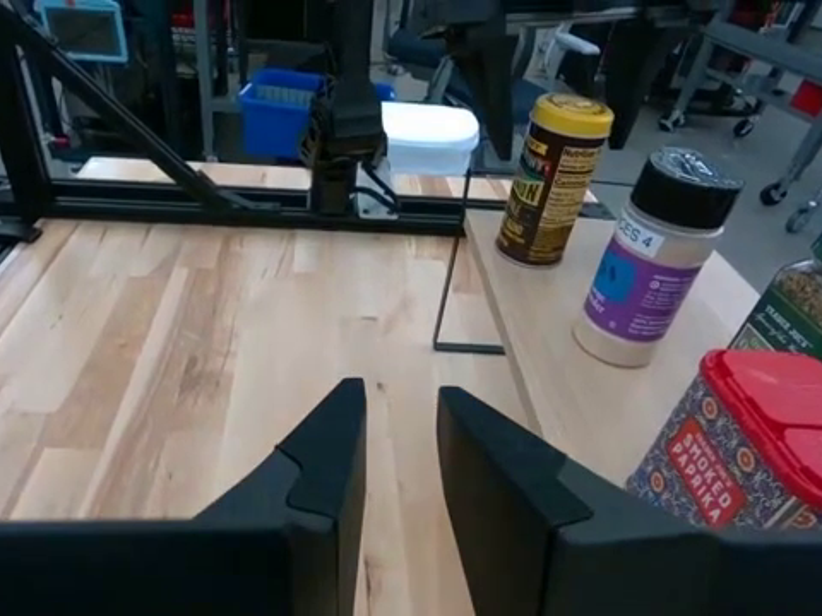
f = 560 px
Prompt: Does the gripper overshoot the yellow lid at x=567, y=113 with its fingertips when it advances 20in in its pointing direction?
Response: Yes.

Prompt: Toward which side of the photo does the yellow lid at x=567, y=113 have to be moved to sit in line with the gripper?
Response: Left.

